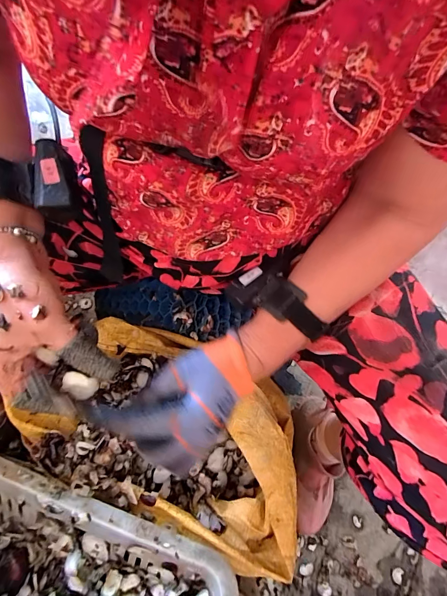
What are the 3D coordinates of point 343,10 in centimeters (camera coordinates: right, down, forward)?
(5.3, -12.7, 14.5)

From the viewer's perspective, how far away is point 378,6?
0.143m

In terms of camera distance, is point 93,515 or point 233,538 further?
point 233,538

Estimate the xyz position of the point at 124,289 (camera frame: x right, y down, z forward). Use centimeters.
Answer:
(-14.9, -1.4, 49.4)

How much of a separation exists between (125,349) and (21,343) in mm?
197

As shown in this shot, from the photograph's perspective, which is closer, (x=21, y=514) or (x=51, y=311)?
(x=51, y=311)

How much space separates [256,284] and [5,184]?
232mm

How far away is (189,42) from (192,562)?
0.416 metres

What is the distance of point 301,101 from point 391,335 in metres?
0.206

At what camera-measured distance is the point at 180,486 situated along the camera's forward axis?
411mm

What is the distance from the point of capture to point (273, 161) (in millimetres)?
204

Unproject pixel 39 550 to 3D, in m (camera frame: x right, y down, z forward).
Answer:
(-0.211, 0.291, 0.378)

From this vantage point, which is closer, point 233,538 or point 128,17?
point 128,17

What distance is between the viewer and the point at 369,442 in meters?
0.290

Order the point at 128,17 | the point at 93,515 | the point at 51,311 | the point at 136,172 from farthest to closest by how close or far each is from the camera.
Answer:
the point at 93,515, the point at 136,172, the point at 51,311, the point at 128,17

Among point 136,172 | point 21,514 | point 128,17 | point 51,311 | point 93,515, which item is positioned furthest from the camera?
point 21,514

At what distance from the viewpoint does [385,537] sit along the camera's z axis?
1.987ft

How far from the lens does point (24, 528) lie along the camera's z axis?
0.380 m

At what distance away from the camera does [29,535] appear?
0.381 meters

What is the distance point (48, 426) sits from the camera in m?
0.418

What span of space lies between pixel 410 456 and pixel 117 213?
12.83 inches

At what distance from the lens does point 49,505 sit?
0.341 metres
